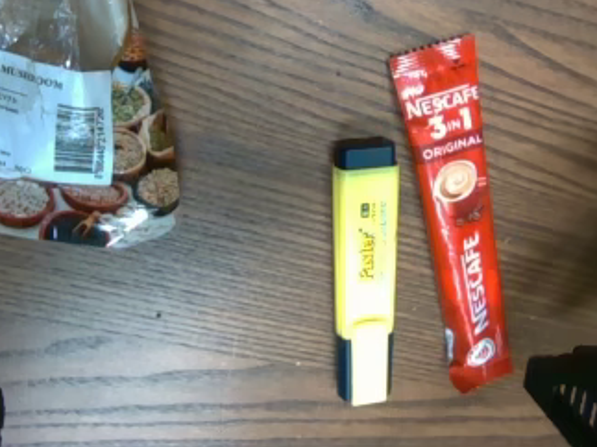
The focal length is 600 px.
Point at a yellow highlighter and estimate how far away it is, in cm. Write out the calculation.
Pixel: (363, 157)
Edge pixels: (335, 271), (394, 271)
Apparent size = 394 - 335 = 59 px
Real size: about 2.4 cm
Depth = focal length * real size / apparent size = 600 * 2.4 / 59 = 24.4 cm
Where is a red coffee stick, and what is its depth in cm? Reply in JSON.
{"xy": [433, 71], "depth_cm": 22.7}
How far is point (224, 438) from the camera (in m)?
0.272
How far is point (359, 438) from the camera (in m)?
0.287
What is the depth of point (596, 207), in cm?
26.7
